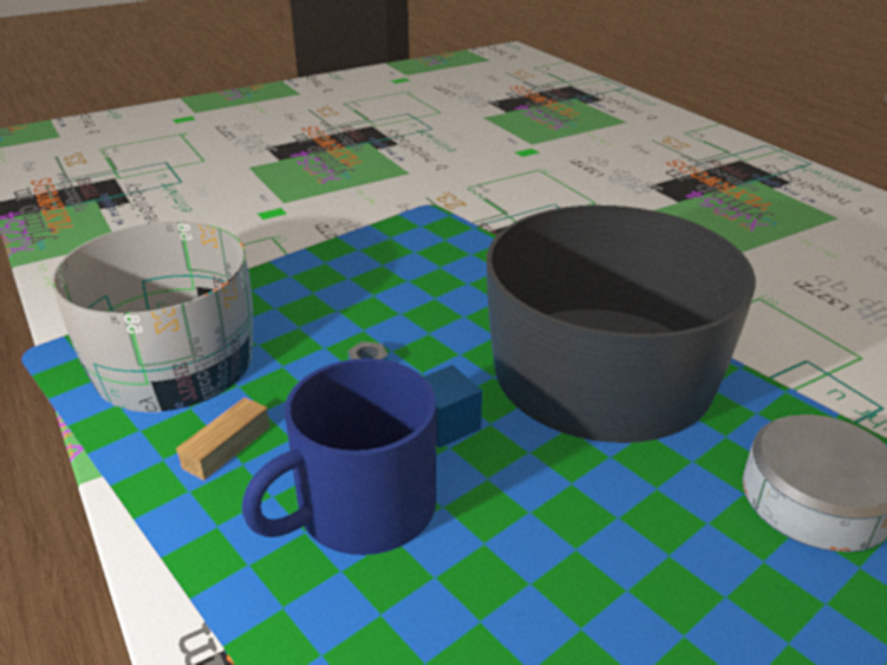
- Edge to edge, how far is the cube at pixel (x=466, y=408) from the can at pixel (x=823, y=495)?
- 0.167 m
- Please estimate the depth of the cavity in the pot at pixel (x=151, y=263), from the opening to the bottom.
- 0.082 m
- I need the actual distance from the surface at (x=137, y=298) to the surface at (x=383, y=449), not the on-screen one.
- 0.309 m
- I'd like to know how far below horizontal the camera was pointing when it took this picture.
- 35°
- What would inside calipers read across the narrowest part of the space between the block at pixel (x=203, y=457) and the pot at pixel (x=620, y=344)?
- 0.159 m
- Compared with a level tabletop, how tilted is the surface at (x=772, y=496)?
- 89°
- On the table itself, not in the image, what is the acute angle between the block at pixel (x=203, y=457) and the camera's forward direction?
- 33°
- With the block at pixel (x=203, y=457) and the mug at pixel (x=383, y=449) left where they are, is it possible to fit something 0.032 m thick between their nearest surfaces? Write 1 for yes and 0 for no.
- 1
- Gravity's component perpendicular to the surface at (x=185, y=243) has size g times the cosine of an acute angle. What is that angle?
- 89°
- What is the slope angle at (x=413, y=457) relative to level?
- 90°
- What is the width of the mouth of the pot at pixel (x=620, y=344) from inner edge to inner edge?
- 0.171 m
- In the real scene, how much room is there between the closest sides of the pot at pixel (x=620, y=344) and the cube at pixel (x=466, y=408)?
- 0.029 m
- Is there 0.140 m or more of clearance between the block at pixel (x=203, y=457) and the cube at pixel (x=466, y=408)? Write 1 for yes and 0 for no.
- 0
